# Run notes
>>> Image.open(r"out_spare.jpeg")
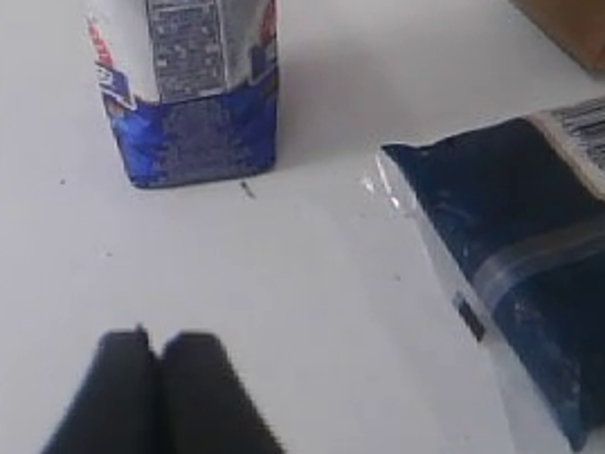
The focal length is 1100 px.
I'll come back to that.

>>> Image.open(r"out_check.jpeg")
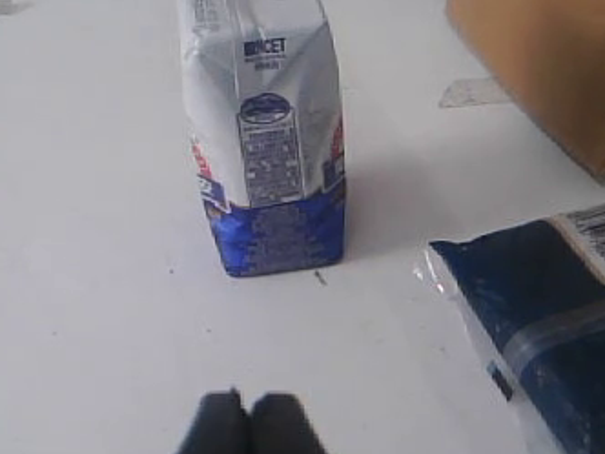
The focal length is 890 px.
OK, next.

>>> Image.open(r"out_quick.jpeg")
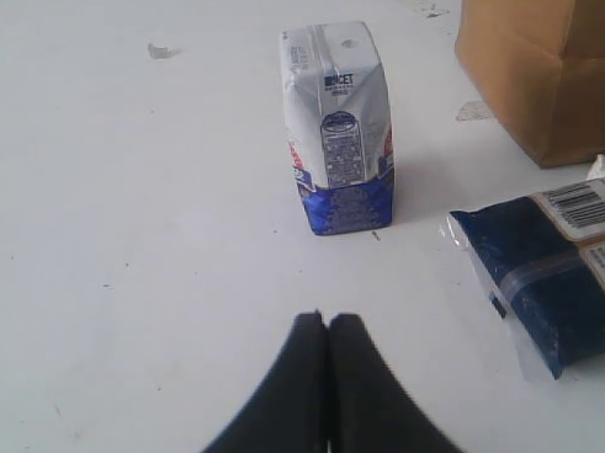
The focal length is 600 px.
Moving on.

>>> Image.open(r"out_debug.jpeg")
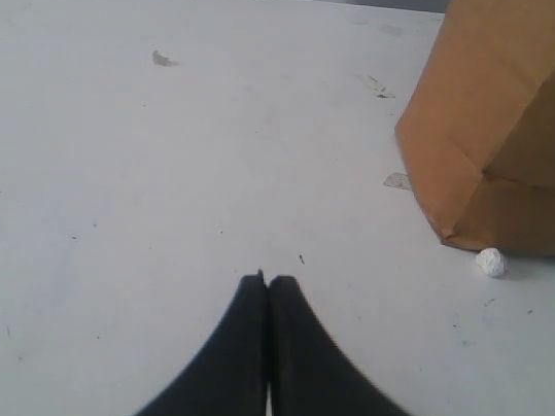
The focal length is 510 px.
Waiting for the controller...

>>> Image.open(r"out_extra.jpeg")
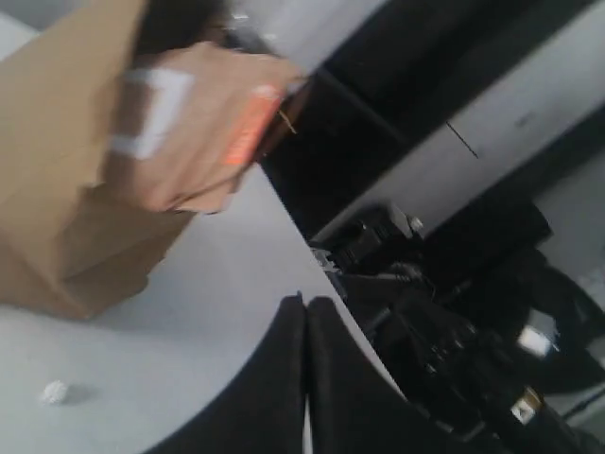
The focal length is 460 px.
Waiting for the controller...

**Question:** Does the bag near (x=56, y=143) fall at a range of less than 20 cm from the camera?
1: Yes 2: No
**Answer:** 2

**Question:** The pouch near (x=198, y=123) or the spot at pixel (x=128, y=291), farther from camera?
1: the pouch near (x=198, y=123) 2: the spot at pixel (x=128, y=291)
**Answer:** 2

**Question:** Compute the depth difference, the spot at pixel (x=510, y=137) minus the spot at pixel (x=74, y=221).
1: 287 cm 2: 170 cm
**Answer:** 1

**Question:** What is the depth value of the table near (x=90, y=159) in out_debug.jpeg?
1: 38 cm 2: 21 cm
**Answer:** 1

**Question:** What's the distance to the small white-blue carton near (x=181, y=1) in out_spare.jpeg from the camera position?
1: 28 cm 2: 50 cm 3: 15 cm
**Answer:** 1

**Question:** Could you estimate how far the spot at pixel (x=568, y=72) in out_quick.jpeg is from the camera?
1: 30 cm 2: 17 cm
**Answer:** 1

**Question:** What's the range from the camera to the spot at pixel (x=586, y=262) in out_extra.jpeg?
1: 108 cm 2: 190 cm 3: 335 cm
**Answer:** 3

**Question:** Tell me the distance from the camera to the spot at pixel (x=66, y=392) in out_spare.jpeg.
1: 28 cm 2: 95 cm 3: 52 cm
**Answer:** 1

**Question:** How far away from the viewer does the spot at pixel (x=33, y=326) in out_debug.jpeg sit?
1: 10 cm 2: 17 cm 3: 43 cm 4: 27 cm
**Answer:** 4

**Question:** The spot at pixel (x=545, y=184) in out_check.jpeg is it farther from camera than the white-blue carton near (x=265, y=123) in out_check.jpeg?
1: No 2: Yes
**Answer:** 2

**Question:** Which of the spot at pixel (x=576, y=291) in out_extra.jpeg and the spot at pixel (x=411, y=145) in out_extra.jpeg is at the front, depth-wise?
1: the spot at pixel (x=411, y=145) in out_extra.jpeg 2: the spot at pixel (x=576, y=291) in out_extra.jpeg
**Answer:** 2

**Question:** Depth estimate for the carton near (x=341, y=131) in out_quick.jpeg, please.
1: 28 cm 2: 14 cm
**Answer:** 1

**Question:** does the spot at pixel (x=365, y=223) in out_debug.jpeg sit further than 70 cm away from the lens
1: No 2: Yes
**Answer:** 1

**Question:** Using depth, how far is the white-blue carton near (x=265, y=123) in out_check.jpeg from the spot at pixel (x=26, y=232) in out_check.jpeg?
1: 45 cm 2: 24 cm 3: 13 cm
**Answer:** 3

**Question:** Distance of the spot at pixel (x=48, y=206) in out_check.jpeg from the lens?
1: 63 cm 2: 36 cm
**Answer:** 2

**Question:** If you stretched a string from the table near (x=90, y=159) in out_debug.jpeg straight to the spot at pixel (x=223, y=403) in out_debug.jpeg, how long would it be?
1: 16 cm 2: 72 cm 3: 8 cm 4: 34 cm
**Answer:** 4

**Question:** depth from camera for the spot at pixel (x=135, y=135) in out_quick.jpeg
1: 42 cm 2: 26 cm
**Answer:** 1

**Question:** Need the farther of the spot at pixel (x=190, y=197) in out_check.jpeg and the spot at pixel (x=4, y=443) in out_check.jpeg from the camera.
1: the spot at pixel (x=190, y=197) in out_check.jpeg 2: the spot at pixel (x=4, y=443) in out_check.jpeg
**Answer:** 1

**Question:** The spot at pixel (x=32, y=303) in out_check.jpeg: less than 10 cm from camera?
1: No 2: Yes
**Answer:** 1

